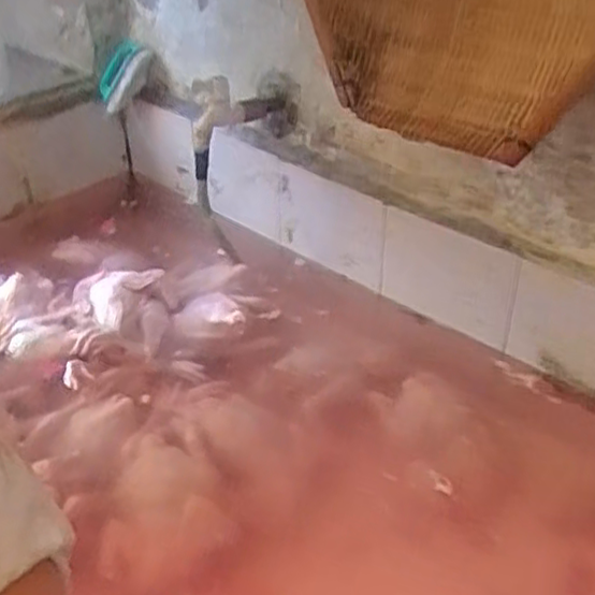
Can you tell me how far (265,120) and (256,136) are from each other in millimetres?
27

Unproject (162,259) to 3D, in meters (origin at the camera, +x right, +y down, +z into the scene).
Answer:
(-0.200, -0.057, 1.130)

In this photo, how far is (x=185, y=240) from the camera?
4.359 ft

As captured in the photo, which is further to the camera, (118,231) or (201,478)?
(118,231)

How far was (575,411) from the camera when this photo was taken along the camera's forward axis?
0.919 metres

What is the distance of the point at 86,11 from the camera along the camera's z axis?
1225 millimetres

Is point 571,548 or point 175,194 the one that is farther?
point 175,194

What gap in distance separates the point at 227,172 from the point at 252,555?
0.623 m

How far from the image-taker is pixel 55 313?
1036mm

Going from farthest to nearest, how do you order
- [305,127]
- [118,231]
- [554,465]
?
1. [118,231]
2. [305,127]
3. [554,465]

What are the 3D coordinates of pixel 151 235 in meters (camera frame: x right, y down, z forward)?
(-0.261, -0.111, 1.368)

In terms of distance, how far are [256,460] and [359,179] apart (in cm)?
41.8

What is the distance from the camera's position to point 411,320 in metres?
1.055

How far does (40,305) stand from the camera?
1.049 m

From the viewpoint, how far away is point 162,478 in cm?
83.7

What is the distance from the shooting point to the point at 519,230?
35.91 inches

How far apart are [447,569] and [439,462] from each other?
13.0cm

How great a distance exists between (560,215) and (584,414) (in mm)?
246

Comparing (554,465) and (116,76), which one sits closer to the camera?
(554,465)

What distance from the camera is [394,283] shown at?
3.466 ft

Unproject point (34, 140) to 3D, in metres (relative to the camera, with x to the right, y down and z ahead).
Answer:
(-0.421, -0.253, 1.227)

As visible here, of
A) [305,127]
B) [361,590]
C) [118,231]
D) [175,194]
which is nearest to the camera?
[361,590]

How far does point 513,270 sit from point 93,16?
78.4 centimetres
